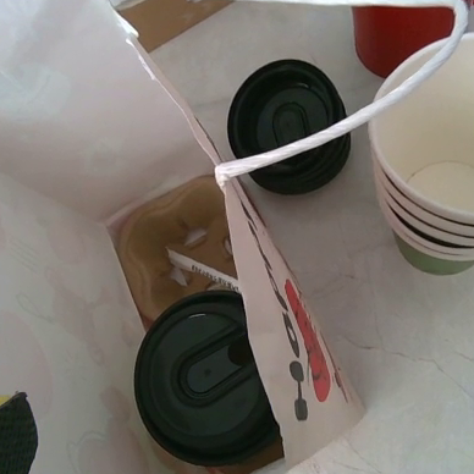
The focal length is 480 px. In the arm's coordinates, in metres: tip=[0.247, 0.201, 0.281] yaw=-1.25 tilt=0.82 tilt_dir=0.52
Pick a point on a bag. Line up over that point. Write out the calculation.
Bag: pixel (29, 122)
Spot straight below the gripper: (285, 416)
Gap right in the image ≈ -0.146 m
Gap up in the image ≈ 0.143 m
Image right, in the arm's axes = (cos(yaw), sin(yaw)) = (cos(-1.25), sin(-1.25)) = (0.315, -0.949)
Image up, in the arm's axes = (-sin(yaw), cos(yaw)) = (0.949, 0.315)
Move = gap right * image right + gap up * image up = -0.146 * (0.315, -0.949) + 0.143 * (0.949, 0.315) = (0.090, 0.184) m
Goal = tip + move = (0.247, 0.201) + (0.090, 0.184) = (0.337, 0.385) m
Length of the move = sqrt(0.090^2 + 0.184^2) = 0.205 m
Already lined up (within 0.02 m)? 0.205 >= 0.02, so no
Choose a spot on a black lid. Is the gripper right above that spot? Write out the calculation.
Black lid: pixel (203, 407)
Spot straight below the gripper: (285, 416)
Gap right in the image ≈ -0.064 m
Gap up in the image ≈ 0.002 m
Image right, in the arm's axes = (cos(yaw), sin(yaw)) = (cos(-1.25), sin(-1.25)) = (0.315, -0.949)
Image up, in the arm's axes = (-sin(yaw), cos(yaw)) = (0.949, 0.315)
Move = gap right * image right + gap up * image up = -0.064 * (0.315, -0.949) + 0.002 * (0.949, 0.315) = (-0.018, 0.061) m
Goal = tip + move = (0.247, 0.201) + (-0.018, 0.061) = (0.229, 0.262) m
Length of the move = sqrt((-0.018)^2 + 0.061^2) = 0.064 m
Lined up (within 0.02 m)? 0.064 >= 0.02, so no
